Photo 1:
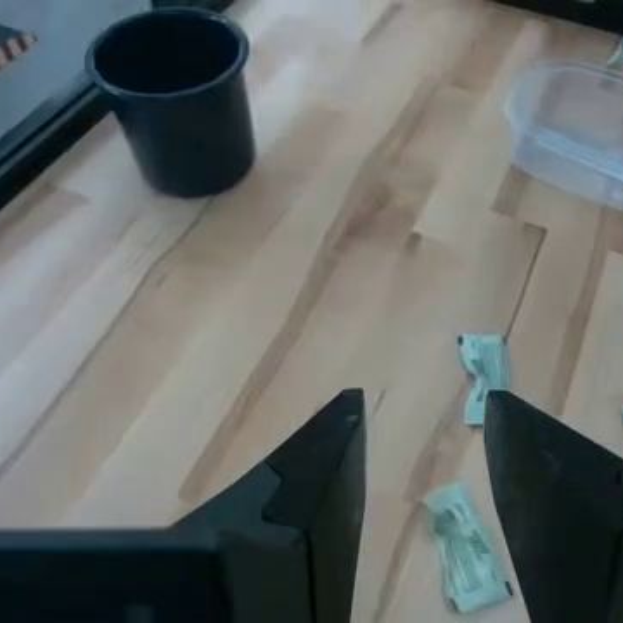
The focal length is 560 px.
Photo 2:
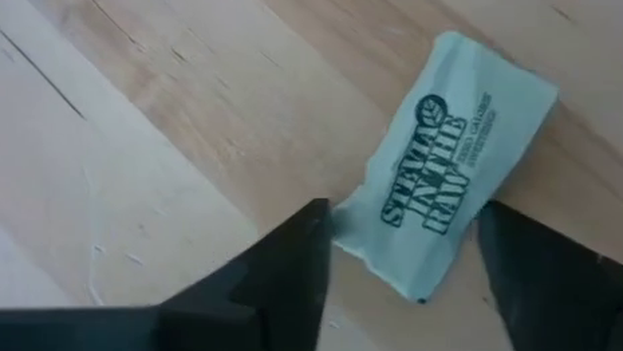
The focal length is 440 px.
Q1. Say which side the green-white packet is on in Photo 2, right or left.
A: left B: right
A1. B

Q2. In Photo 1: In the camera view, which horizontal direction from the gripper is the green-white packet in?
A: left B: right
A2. B

